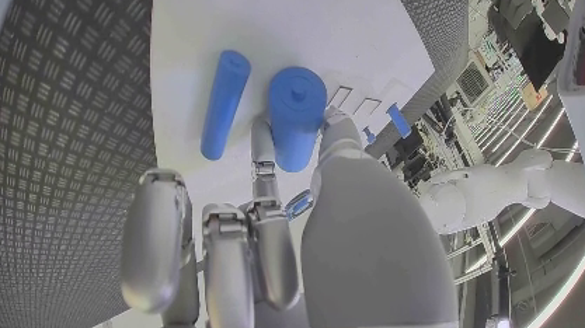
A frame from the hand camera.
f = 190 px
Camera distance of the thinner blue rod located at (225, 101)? 7.6 centimeters
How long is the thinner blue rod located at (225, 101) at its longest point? 4.8 centimeters
